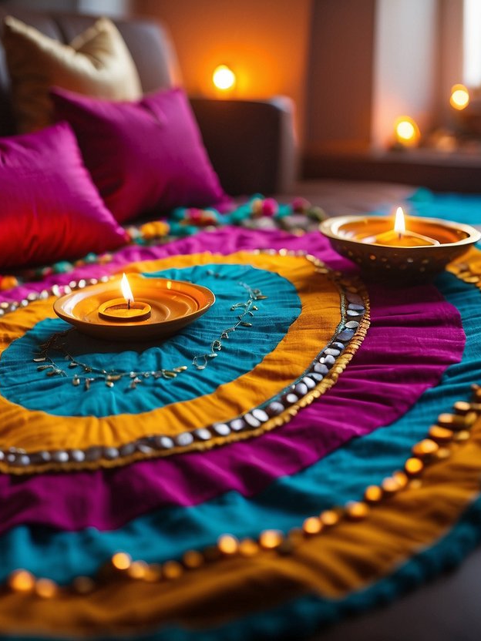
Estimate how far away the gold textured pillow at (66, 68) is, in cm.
176.7
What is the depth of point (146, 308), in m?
1.036
